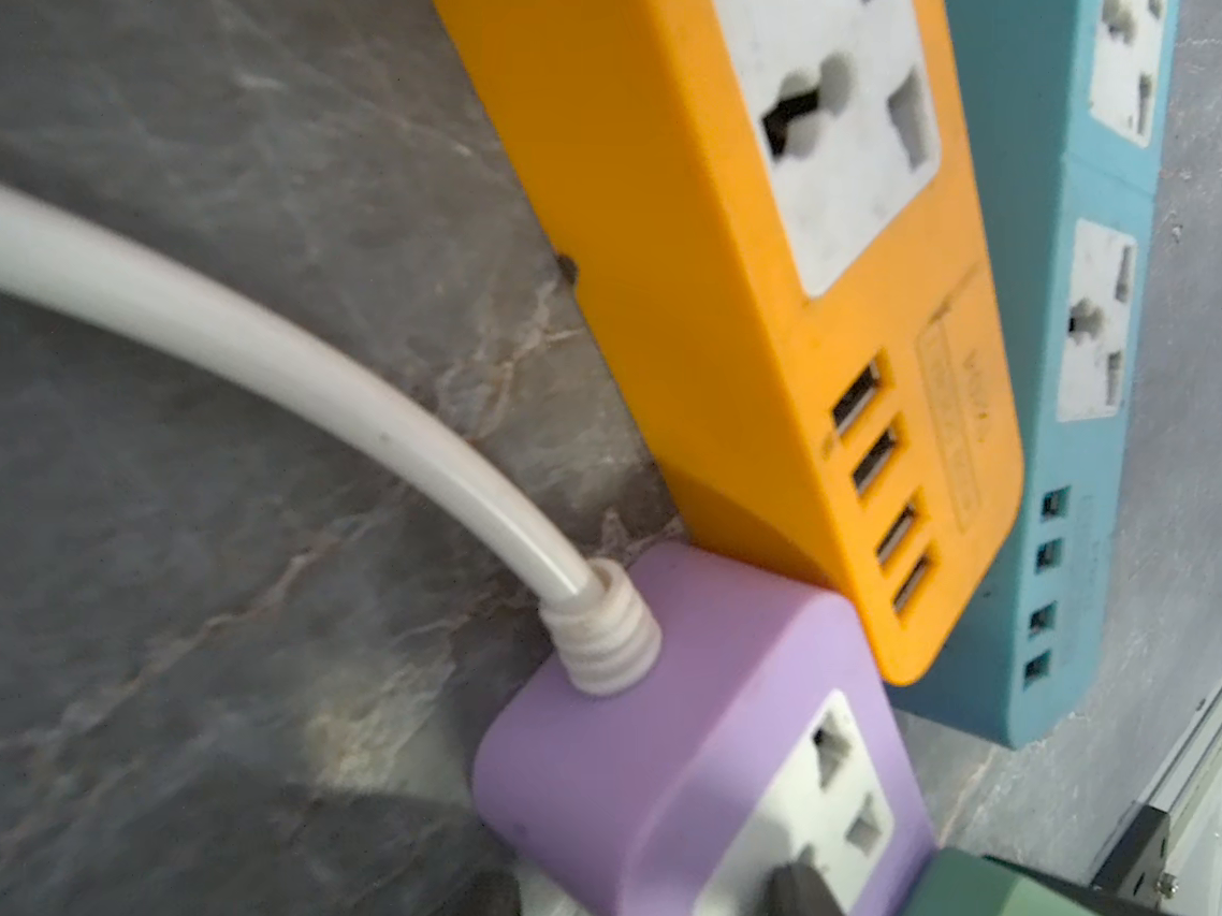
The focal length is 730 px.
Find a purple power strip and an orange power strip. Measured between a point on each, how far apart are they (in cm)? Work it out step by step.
Purple power strip: pixel (626, 784), depth ≈ 8.2 cm
Orange power strip: pixel (697, 27), depth ≈ 6.7 cm
Gap in the image plane ≈ 7.1 cm
Depth gap = 8.2 − 6.7 = 1.5 cm
Distance = √(gap in the image plane² + depth gap²) = √(7.1² + 1.5²) = 7.3 cm
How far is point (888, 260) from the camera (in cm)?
9.2
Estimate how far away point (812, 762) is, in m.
0.095
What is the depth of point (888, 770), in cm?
10.8
